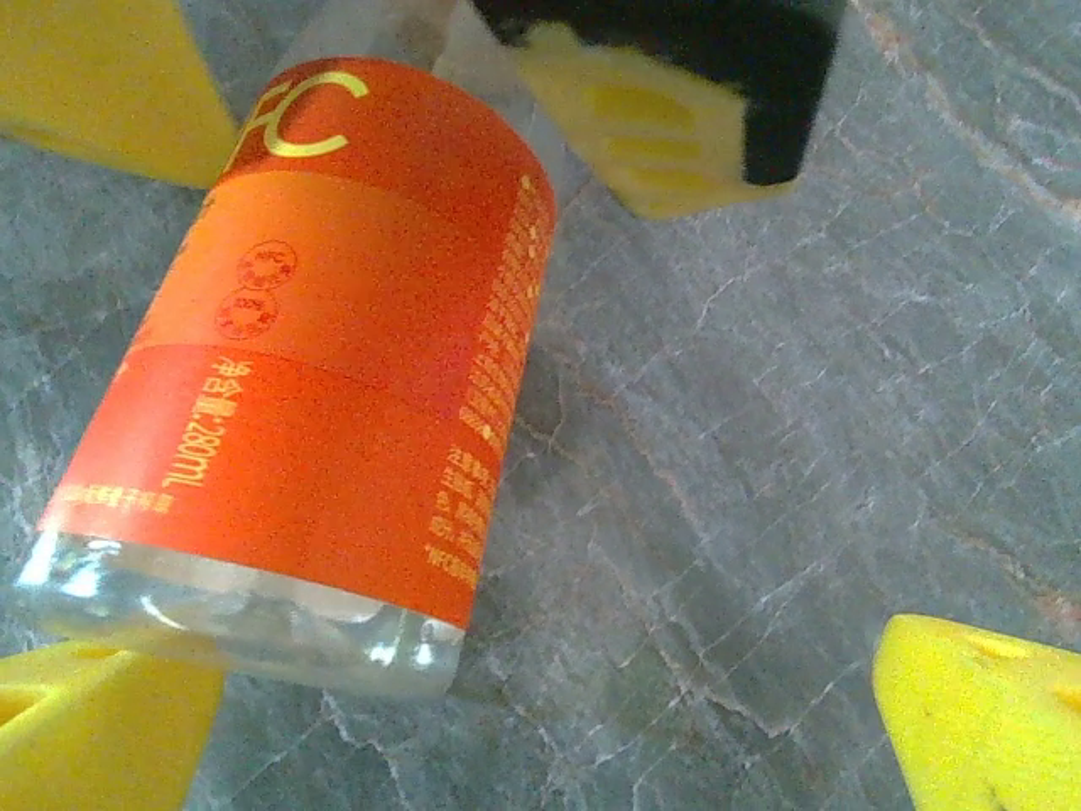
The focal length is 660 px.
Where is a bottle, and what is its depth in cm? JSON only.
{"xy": [276, 490], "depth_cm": 7.8}
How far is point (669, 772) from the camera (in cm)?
12.8
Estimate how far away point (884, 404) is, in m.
0.158
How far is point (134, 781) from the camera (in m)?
0.075
